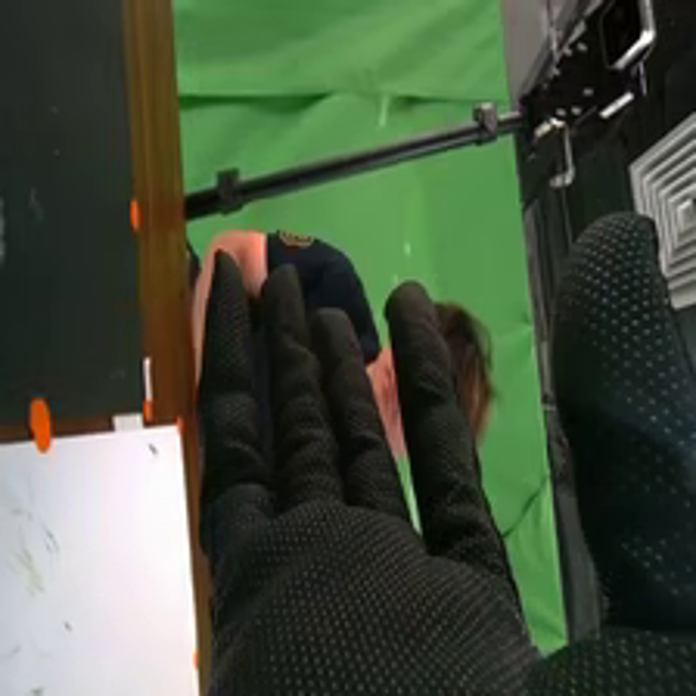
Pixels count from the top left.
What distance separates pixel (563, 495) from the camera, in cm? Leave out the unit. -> 238.7
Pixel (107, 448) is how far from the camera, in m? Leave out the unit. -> 0.272
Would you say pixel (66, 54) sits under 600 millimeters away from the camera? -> yes
